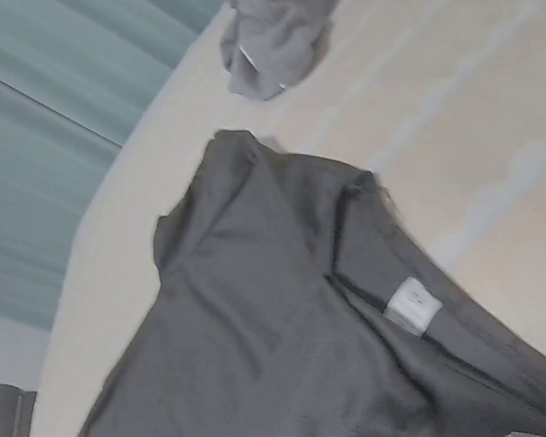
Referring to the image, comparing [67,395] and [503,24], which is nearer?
[503,24]

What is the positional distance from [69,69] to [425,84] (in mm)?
1669

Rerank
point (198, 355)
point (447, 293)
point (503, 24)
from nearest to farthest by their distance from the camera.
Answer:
point (447, 293) < point (503, 24) < point (198, 355)

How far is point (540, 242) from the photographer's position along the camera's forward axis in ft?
0.382

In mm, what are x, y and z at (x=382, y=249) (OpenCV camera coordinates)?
(55, 15, 177)

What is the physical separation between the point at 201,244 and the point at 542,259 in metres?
0.282

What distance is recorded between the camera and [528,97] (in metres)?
0.146

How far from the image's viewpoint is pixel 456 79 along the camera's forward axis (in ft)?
0.619

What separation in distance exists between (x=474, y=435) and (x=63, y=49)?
179.3 cm

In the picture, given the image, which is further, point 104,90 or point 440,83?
point 104,90

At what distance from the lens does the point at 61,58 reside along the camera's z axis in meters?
1.409

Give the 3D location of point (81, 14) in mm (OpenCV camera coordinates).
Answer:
(-787, -831, 1321)

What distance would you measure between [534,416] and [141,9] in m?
1.679

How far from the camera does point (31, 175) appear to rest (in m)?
1.705

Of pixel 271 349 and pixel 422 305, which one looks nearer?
pixel 422 305

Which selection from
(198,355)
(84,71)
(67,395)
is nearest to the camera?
(198,355)

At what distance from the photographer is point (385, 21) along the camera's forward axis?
27.9 centimetres

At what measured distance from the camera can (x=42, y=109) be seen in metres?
1.524

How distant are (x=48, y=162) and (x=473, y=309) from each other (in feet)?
6.517

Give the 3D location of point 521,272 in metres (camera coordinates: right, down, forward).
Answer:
(0.095, 0.019, 0.118)

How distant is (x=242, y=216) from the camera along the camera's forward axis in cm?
30.0

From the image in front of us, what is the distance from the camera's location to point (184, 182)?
489 millimetres

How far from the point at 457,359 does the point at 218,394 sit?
16.9 cm
